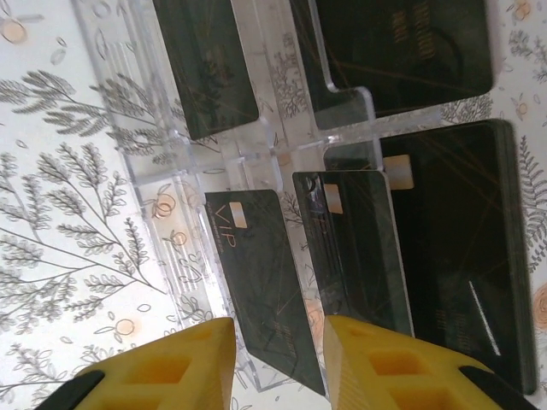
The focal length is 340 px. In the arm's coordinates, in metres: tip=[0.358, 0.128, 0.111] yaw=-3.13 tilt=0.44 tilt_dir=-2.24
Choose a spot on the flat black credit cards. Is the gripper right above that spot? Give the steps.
Flat black credit cards: at (257, 283)
Going straight down, the gripper lands at: (243, 276)
Error right in the picture ≈ 0.005 m
Error up in the picture ≈ -0.002 m
Picture right, in the arm's axes = (cos(yaw), sin(yaw)) = (cos(-3.13), sin(-3.13)) = (-1.000, -0.012)
Picture up, in the arm's axes = (-sin(yaw), cos(yaw)) = (0.012, -1.000)
Move = error right × picture right + error up × picture up = 0.005 × (-1.000, -0.012) + (-0.002) × (0.012, -1.000) = (-0.005, 0.002) m
Goal = tip + move = (0.358, 0.128) + (-0.005, 0.002) = (0.353, 0.130) m
Length of the move = √((-0.005)² + 0.002²) = 0.005 m
Lined up (within 0.02 m)? 0.005 < 0.02, so yes
